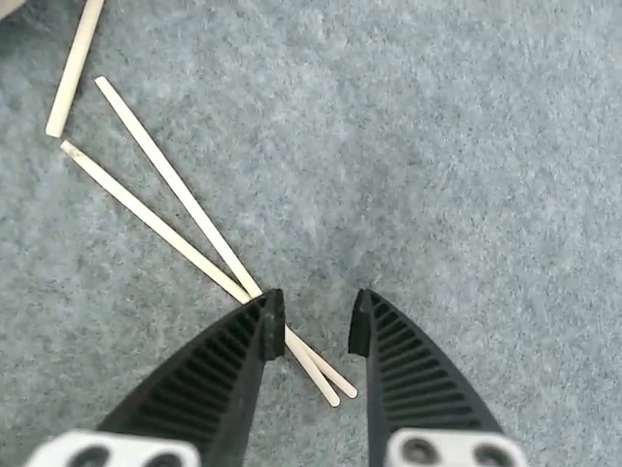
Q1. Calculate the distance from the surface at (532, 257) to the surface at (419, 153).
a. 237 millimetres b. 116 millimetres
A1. b. 116 millimetres

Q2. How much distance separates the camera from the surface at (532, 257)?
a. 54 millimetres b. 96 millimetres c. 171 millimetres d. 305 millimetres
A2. d. 305 millimetres

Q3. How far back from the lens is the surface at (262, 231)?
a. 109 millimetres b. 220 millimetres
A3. b. 220 millimetres

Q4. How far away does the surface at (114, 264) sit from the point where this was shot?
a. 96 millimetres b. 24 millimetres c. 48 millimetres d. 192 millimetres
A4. d. 192 millimetres

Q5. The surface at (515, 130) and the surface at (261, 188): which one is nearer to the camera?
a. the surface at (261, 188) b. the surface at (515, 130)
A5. a. the surface at (261, 188)

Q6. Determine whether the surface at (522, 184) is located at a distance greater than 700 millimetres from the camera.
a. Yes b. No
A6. b. No

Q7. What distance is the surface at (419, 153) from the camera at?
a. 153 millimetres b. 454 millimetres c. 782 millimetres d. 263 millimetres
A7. d. 263 millimetres

